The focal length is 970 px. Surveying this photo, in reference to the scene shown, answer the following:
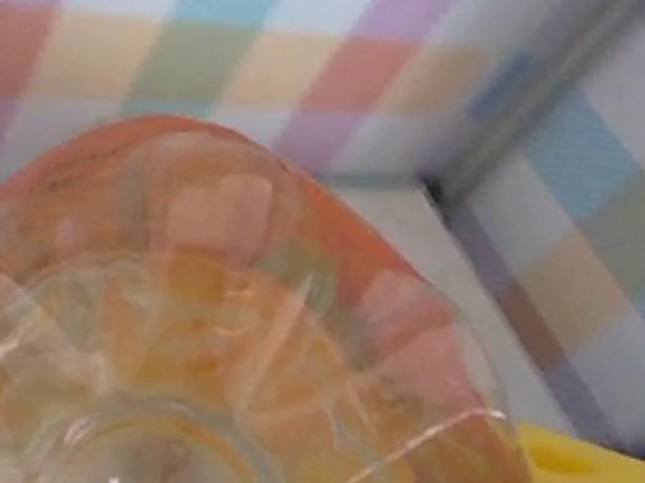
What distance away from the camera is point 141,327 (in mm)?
69

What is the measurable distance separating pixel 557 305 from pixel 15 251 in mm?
970

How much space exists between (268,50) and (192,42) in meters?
0.073

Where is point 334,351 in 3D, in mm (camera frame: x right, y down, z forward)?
(1, 8, 73)

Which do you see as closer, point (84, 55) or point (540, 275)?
point (84, 55)

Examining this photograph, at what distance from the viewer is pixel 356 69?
853mm

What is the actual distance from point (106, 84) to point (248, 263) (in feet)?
2.231

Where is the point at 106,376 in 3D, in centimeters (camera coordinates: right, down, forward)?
(-1.5, 1.0, 6.8)

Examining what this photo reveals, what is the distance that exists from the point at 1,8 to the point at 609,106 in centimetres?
58.4

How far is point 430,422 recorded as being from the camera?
0.243 ft

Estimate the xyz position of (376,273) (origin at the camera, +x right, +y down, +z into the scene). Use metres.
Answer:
(0.004, 0.002, 0.079)

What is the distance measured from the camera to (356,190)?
97.4cm

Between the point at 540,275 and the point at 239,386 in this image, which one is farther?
the point at 540,275

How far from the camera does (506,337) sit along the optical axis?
3.114 ft

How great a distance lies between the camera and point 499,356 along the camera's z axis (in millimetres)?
928

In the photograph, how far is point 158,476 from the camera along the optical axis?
0.222ft

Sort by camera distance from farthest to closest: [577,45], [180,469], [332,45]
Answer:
[577,45] → [332,45] → [180,469]

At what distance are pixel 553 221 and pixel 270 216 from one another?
95.5 cm

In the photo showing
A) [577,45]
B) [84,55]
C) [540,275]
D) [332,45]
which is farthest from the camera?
[540,275]

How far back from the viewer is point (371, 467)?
71mm

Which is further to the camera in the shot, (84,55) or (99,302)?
(84,55)

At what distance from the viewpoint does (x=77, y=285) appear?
0.225 ft
